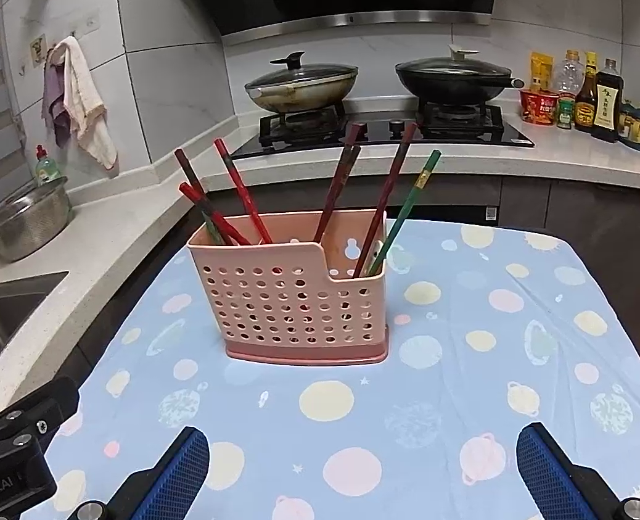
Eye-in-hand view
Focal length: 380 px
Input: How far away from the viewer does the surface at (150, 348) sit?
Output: Somewhere near 44.2 centimeters.
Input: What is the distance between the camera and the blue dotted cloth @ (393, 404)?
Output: The depth is 33.2 centimeters.
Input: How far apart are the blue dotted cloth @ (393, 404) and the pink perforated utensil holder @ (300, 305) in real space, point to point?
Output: About 12.7 centimeters.
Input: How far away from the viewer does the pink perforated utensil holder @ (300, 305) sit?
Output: About 35.4 centimeters.
